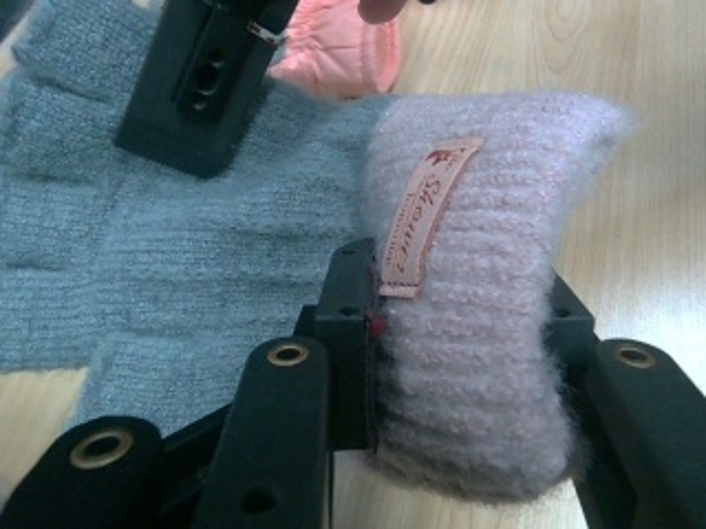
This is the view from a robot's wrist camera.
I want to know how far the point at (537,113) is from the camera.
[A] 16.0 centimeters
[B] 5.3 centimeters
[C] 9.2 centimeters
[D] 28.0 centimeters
C
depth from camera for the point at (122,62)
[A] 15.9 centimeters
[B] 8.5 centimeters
A
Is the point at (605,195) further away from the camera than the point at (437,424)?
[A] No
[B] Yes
B
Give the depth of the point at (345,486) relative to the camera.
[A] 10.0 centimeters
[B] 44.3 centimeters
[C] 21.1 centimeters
C
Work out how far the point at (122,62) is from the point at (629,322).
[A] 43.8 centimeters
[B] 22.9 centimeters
B
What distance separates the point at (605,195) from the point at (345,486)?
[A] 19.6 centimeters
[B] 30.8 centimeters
A
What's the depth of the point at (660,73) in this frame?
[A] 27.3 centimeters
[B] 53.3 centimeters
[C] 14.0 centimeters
A
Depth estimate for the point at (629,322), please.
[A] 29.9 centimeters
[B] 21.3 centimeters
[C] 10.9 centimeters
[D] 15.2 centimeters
B
